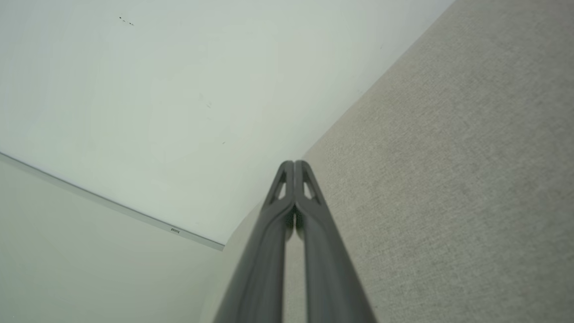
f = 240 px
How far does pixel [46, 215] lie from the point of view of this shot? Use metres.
0.829 metres.
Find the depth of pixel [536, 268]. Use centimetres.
13.0 centimetres.
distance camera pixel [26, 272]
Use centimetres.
74.8 centimetres.
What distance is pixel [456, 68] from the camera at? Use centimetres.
24.7 centimetres.
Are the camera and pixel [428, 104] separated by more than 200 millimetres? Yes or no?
Yes.
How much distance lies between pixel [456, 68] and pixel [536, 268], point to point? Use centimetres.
20.3 centimetres.
